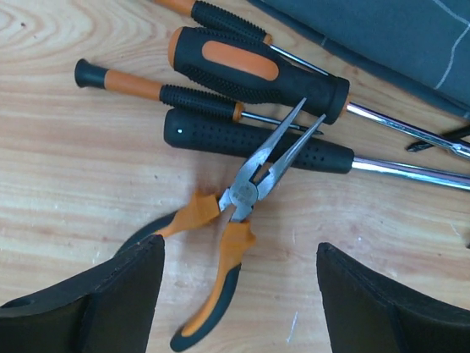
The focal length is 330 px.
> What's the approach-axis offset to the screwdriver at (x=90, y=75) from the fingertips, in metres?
0.089 m
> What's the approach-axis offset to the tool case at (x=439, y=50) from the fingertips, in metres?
0.082 m
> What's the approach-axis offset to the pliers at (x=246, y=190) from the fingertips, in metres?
0.039 m
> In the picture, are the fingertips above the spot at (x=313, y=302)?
yep
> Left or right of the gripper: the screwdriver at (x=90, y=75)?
left
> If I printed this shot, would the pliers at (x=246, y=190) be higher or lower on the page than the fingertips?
higher
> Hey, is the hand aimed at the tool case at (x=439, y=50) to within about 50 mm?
nope
